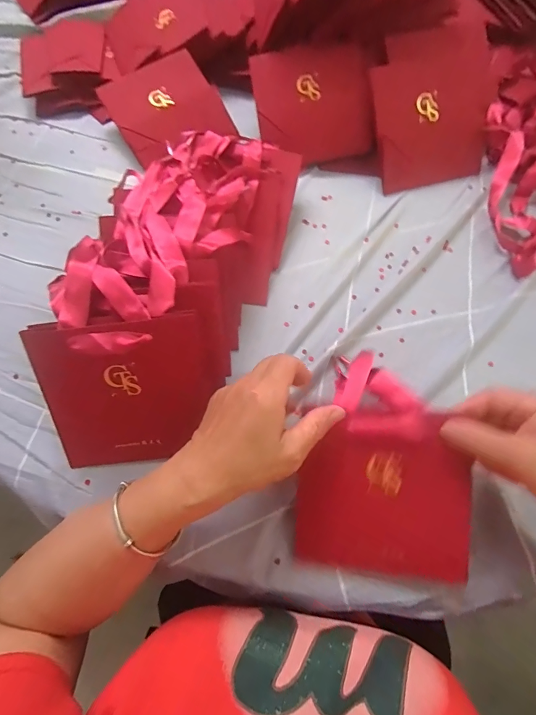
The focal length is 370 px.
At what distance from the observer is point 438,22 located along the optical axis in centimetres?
45.9

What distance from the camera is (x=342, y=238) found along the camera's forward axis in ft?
1.48

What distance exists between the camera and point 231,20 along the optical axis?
0.52 metres

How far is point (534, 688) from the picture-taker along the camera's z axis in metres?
1.01

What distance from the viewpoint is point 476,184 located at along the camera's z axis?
1.586 feet

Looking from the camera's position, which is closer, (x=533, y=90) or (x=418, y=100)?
(x=418, y=100)

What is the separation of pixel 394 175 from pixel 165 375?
387 millimetres

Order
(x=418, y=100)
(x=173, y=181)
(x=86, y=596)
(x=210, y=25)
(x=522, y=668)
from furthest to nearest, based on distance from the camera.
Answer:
(x=522, y=668), (x=210, y=25), (x=418, y=100), (x=173, y=181), (x=86, y=596)

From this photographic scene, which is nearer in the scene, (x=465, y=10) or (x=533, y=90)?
(x=465, y=10)

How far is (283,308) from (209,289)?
4.26 inches

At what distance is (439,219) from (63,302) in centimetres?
43.5

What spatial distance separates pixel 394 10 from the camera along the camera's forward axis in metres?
0.44

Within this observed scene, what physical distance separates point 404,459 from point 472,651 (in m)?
1.37

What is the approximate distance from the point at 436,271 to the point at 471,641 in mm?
1365

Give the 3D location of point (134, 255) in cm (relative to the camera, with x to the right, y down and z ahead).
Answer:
(-12.0, -9.2, 33.1)

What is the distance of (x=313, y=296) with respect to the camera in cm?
41.7

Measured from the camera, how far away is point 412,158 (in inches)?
18.41

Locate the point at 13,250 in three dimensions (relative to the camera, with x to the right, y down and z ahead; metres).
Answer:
(-0.315, -0.132, 0.455)

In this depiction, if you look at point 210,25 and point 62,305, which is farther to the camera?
point 210,25

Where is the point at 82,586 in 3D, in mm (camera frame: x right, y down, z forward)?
(-137, 168, 270)

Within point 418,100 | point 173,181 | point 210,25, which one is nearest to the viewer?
point 173,181

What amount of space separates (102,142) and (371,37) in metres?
0.38

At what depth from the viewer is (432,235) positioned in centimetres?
45.1
